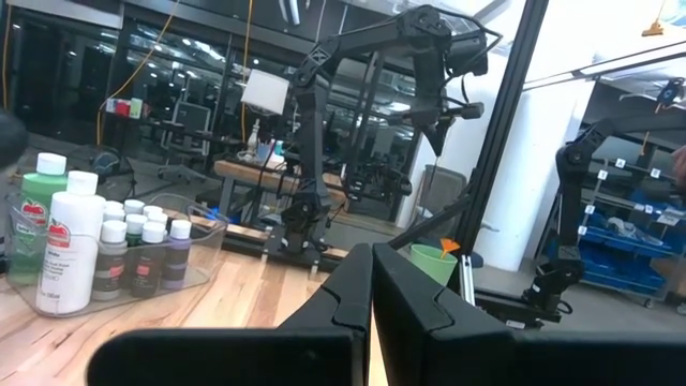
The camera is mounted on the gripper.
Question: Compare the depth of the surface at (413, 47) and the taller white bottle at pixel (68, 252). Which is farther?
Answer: The surface at (413, 47), it's more distant.

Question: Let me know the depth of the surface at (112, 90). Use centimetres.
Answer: The surface at (112, 90) sits about 378.4 cm away.

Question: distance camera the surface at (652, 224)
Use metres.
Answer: The camera is 4.208 m from the surface at (652, 224).

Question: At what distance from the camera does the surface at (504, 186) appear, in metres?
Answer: Close to 3.815 m.

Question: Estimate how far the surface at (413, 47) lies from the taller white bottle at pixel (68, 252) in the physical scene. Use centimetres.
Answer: My estimate is 61.2 cm.

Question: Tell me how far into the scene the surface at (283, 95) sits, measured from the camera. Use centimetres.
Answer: I'd say 206.0 cm.

